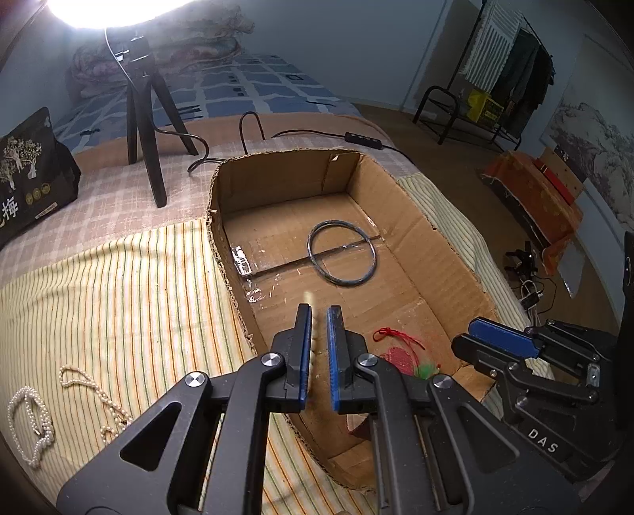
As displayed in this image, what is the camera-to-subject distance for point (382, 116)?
4.987ft

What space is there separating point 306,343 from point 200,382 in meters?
0.04

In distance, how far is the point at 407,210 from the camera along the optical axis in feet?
0.74

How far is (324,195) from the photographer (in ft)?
0.92

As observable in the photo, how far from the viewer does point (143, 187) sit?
0.24 metres

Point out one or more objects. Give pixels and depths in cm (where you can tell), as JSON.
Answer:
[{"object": "ring-light tripod", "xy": [147, 131]}, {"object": "black bag", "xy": [28, 178]}, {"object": "cable switch", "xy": [361, 137]}, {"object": "box", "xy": [396, 186], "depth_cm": 22.9}]

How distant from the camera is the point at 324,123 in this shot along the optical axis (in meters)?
0.43

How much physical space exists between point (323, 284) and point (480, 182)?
154.3 cm

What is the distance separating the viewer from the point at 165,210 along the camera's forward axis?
232mm

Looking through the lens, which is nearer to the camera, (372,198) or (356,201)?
(372,198)

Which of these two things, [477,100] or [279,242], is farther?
[477,100]

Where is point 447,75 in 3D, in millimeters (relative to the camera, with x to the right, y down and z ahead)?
(1131, -1520, 1487)

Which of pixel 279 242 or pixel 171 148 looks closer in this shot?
pixel 279 242

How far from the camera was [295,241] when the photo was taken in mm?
230

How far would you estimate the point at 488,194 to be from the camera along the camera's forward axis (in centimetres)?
119.1

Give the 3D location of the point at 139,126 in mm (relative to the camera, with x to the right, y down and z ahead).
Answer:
(-194, -134, 187)

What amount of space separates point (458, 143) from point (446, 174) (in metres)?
0.77

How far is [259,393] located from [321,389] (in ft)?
0.37
